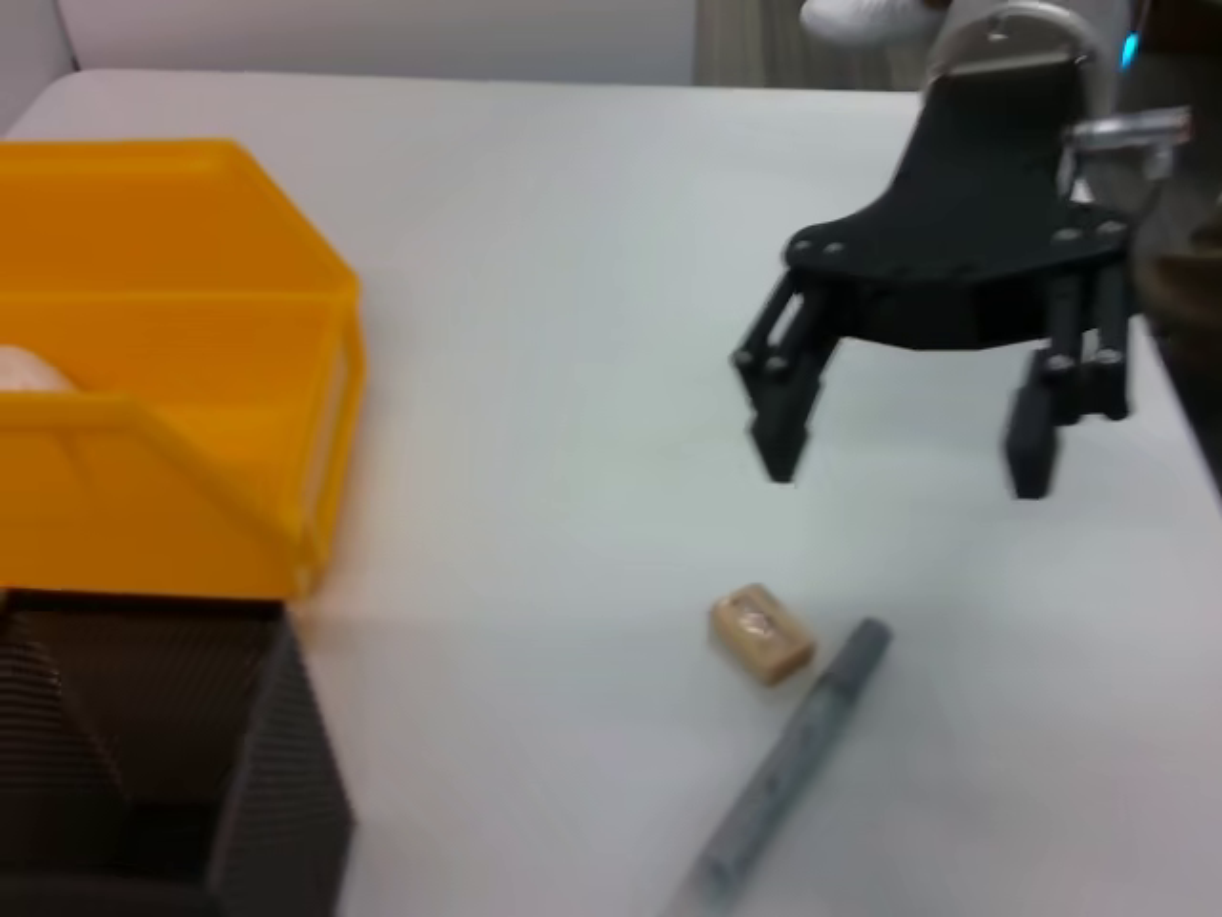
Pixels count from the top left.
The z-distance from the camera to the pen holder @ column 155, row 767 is 34.7 cm.
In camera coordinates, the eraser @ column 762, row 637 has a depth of 40.1 cm.
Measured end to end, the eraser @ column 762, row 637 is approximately 3.6 cm.
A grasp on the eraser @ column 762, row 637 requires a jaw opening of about 2.5 cm.
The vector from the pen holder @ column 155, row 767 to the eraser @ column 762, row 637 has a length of 19.7 cm.
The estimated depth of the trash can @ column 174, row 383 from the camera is 48.6 cm.
